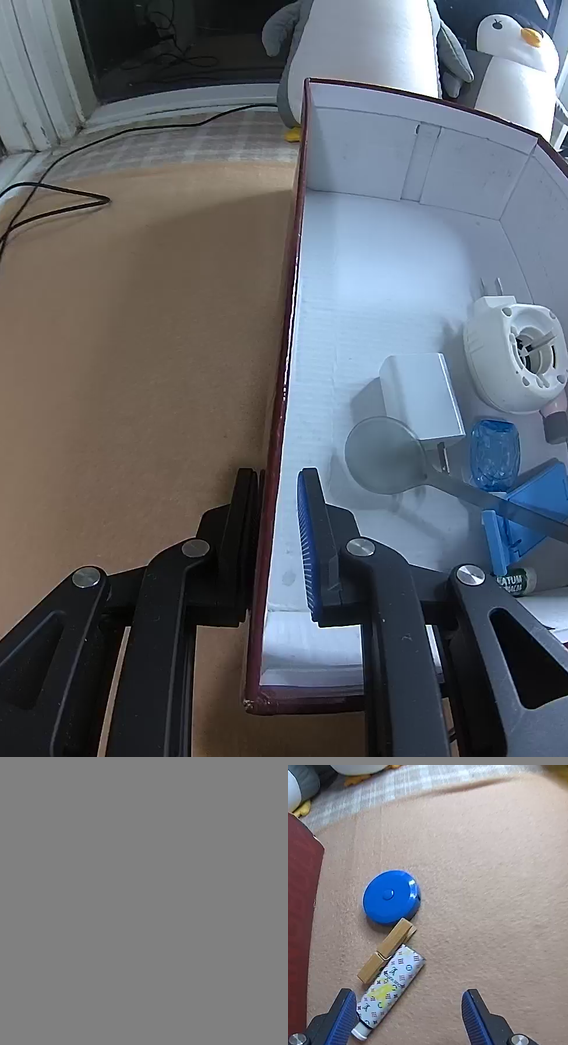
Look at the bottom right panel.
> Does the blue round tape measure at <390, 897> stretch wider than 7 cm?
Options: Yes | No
No
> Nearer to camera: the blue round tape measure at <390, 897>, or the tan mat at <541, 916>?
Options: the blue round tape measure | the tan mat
the tan mat
